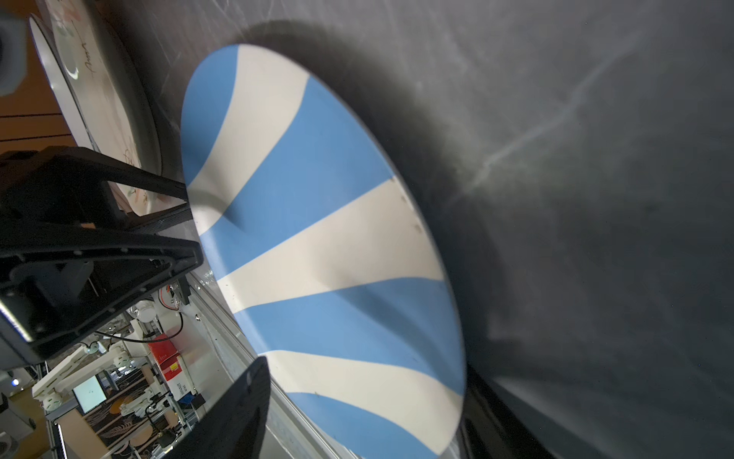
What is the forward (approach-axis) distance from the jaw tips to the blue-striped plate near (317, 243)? 32 mm.
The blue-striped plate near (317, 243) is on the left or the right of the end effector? Left, as far as I can tell.
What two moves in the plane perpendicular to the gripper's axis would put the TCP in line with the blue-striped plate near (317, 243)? It's 16 mm to the left and 31 mm up in the gripper's frame.
